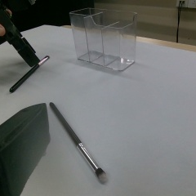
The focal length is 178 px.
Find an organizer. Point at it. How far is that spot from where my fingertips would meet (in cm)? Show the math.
Where the fingertips would meet: at (131, 111), depth ≈ 11.2 cm
Organizer: at (106, 37), depth ≈ 32.8 cm
Forward = object depth − fingertip depth = 32.8 − 11.2 = 21.6 cm
Right of the fingertips ≈ -2.8 cm
Down from the fingertips ≈ -12.2 cm
Total distance = √(forward² + right² + down²) = √(21.6² + (-2.8)² + (-12.2)²) = 25.0 cm
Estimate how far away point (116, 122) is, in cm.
24.0
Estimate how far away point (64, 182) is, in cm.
17.4
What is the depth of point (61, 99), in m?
0.287
